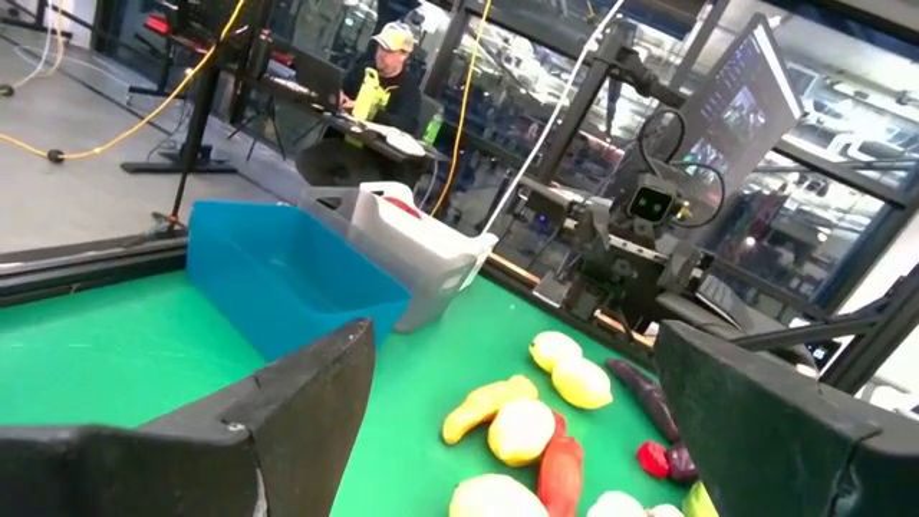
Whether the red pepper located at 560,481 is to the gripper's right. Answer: yes
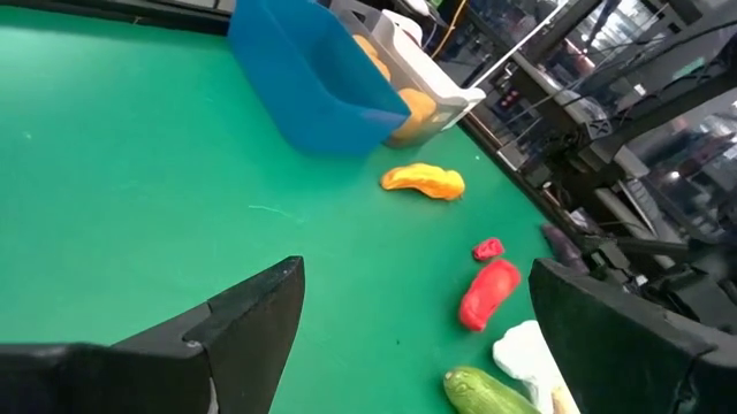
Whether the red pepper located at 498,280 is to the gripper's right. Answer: yes
